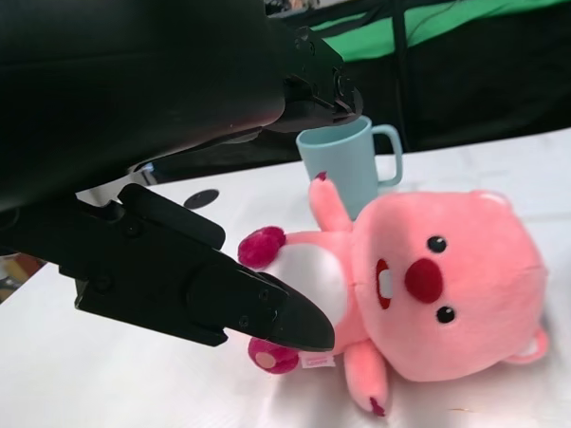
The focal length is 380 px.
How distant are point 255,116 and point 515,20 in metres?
0.773

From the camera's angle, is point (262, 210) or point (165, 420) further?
point (262, 210)

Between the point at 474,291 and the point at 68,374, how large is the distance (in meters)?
0.333

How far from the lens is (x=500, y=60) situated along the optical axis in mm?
693

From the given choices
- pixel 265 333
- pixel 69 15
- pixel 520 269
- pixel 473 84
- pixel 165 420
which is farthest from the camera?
pixel 473 84

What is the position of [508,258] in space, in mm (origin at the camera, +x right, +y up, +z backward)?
(127, -25, -209)

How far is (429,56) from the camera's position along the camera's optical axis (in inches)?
29.95

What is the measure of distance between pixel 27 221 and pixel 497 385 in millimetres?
260

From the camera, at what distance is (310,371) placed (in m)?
0.272

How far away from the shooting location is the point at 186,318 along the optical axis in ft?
0.306

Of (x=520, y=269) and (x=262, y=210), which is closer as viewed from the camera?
(x=520, y=269)

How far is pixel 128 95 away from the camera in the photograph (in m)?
0.063

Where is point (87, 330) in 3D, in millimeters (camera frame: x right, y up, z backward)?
(-196, -116, -373)

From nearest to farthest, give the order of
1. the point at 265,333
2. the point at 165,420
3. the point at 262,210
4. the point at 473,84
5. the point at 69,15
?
1. the point at 69,15
2. the point at 265,333
3. the point at 165,420
4. the point at 262,210
5. the point at 473,84

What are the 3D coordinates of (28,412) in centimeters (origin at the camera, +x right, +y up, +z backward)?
(-20.7, -16.0, -30.4)

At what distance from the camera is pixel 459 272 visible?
20.8 centimetres

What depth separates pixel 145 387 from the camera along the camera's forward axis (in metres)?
0.296

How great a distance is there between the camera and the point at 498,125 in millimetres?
751

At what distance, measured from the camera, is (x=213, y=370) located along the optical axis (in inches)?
11.58

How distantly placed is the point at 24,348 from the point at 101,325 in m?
0.079

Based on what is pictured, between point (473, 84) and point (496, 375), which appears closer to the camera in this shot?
point (496, 375)

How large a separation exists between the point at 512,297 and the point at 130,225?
204mm

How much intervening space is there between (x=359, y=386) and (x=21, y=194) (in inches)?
8.19
